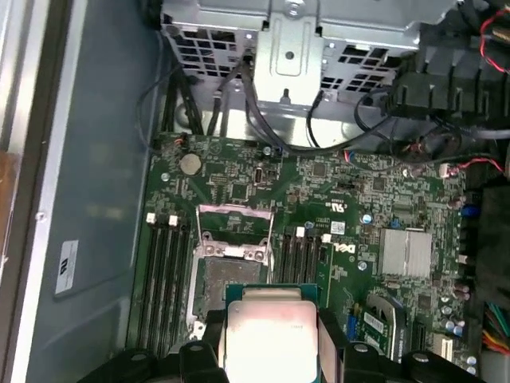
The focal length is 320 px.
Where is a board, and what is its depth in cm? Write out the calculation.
Position in the image: (323, 197)
Opposite edges: (139, 241), (456, 268)
Size in the image = √((456 - 139)² + (268 - 241)²) = 318 px
Real size ≈ 30.0 cm
Distance from the camera = focal length · real size / size in the image = 320 · 30.0 / 318 = 30.2 cm
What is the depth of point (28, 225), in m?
0.150
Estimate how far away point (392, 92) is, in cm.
24.6
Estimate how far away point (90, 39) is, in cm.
18.9
